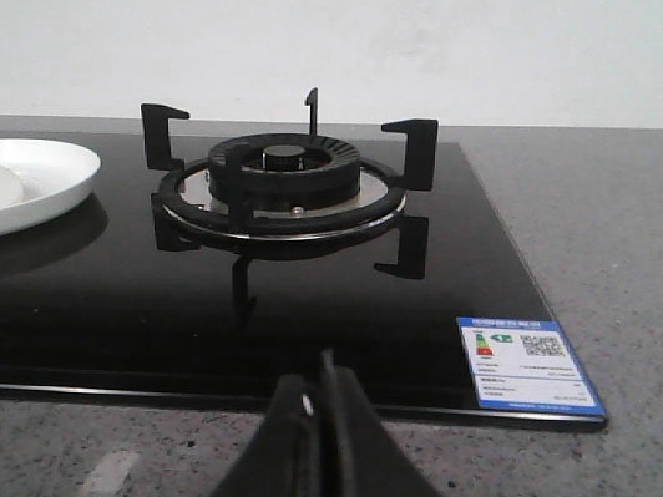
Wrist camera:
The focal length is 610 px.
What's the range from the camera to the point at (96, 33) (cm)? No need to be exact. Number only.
67

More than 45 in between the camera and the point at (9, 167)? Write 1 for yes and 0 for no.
0

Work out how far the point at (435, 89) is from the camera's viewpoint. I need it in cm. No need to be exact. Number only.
69

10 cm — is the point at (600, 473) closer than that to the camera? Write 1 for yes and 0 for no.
0

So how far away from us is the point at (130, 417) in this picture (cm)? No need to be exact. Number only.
23

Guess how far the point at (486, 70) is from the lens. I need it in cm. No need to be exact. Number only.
68

